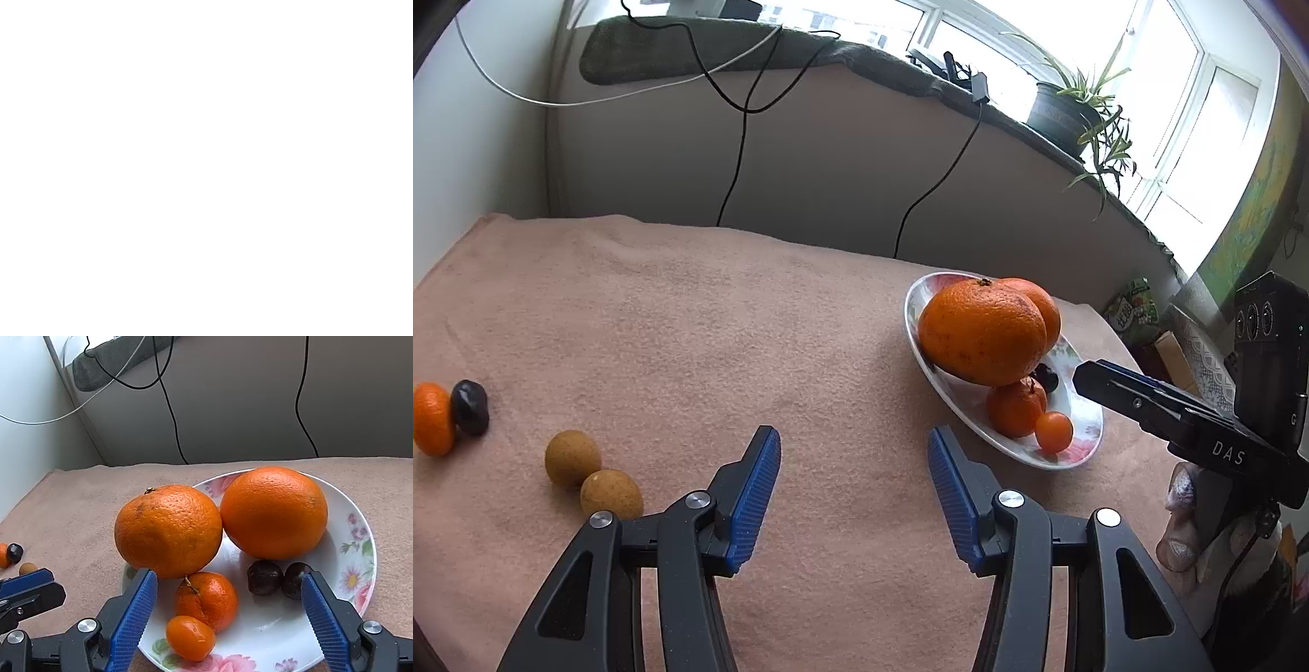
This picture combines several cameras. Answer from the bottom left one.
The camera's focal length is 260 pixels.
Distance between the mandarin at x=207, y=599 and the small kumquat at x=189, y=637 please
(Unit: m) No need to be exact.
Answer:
0.03 metres
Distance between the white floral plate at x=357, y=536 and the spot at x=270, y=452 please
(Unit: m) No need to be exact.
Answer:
0.30 metres
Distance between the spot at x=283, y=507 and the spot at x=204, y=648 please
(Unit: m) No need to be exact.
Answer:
0.09 metres
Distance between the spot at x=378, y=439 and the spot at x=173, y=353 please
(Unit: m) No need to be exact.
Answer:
0.35 metres
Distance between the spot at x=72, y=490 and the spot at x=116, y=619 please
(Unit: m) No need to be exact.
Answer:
0.37 metres
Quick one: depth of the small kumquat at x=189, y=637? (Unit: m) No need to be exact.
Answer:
Approximately 0.12 metres.
